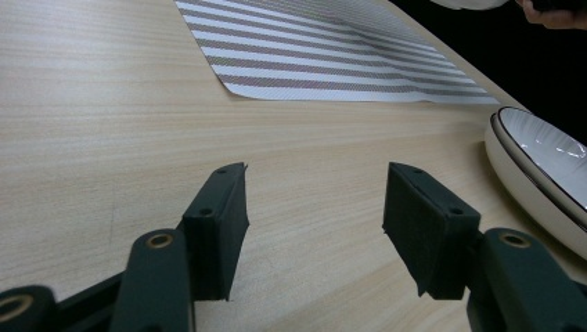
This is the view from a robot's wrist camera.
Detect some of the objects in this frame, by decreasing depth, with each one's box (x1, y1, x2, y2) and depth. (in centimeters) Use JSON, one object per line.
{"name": "striped placemat", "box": [176, 0, 497, 104], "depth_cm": 31.3}
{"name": "white bowl", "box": [485, 108, 587, 260], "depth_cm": 30.0}

